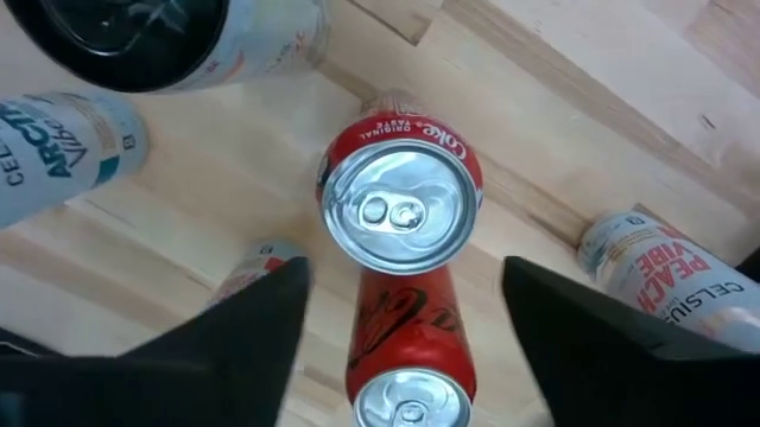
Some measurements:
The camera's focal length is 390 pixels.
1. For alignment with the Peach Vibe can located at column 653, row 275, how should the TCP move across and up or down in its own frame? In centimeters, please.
13.6cm to the right, 4.8cm down.
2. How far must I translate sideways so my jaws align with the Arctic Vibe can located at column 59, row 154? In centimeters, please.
16.4cm to the left.
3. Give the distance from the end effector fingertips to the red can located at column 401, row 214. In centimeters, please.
3.1cm.
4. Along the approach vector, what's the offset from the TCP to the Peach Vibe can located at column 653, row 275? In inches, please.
3.2in.
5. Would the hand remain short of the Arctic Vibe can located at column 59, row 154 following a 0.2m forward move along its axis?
No.
